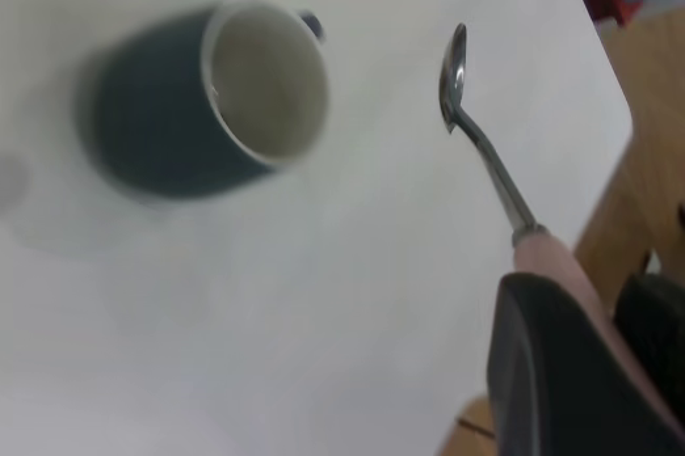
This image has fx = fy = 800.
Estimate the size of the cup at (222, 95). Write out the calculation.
Actual size: about 12.1 cm
Edge pixels: (91, 142), (322, 60)
Apparent size = sqrt((322 - 91)^2 + (142 - 60)^2) = 245 px
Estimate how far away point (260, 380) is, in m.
0.44
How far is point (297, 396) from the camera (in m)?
0.46
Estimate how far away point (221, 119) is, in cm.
33.4
